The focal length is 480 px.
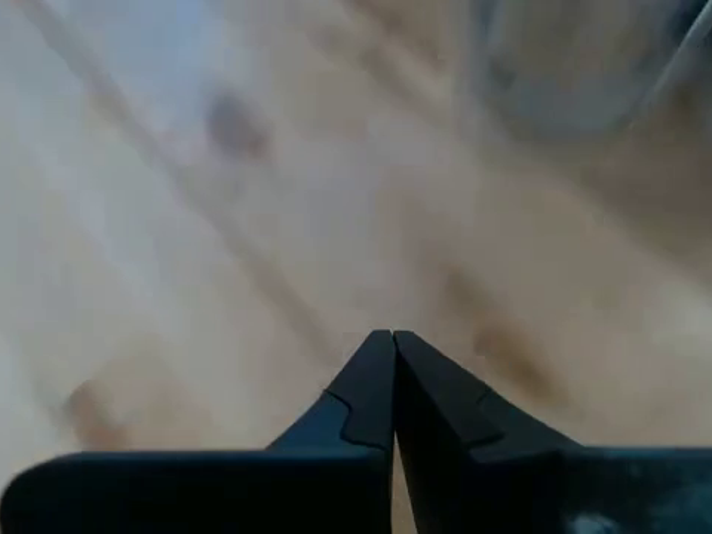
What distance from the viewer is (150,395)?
161mm

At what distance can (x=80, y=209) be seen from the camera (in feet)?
0.610

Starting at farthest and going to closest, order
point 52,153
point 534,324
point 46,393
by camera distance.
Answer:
1. point 52,153
2. point 46,393
3. point 534,324

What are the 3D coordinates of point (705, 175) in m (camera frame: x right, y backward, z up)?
(0.103, -0.141, 0.027)

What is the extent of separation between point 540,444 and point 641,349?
95mm

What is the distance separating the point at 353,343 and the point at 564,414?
0.208 feet

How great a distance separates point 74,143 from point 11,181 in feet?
0.106

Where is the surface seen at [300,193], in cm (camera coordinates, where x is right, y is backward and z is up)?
(-1.9, -16.8, 2.6)

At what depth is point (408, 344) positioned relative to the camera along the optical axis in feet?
0.314

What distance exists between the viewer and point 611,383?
0.133 m

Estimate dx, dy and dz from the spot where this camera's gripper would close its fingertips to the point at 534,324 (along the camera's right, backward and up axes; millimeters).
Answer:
(43, -32, 2)

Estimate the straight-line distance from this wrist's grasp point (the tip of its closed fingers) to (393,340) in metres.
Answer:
0.010

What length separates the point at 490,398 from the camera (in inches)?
2.84

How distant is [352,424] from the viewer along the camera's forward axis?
6.3cm

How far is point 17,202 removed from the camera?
0.636 feet

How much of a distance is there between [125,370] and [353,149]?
0.110 meters

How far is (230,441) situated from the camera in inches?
5.96

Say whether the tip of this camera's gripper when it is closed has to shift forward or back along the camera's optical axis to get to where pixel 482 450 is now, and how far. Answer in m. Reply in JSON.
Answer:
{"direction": "back", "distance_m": 0.052}

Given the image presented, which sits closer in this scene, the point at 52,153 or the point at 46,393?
the point at 46,393

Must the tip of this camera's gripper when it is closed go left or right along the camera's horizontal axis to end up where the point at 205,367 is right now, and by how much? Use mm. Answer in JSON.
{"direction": "left", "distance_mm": 60}

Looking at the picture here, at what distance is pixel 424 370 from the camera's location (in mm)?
83

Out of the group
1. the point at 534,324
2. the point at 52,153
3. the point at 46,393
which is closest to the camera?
the point at 534,324

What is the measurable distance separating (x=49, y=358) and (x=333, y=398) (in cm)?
14.8

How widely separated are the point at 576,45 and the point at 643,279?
0.265 feet

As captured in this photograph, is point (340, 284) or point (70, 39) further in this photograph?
point (70, 39)

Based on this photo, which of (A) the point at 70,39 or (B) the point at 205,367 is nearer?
(B) the point at 205,367

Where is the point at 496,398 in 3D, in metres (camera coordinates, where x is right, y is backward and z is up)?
(0.021, -0.072, -0.020)
